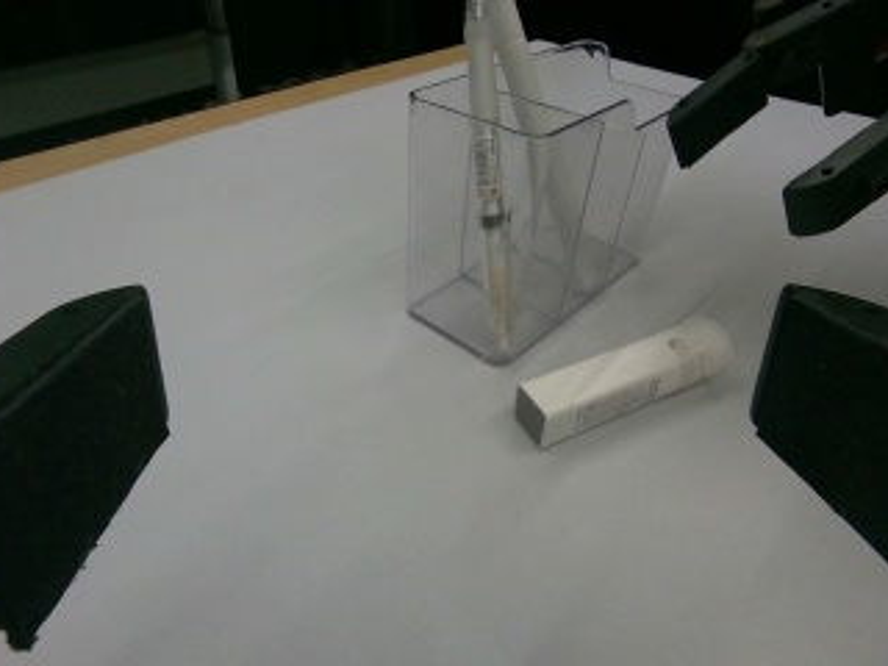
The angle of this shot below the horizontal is 39 degrees.
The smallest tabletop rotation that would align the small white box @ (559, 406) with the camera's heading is 62 degrees.
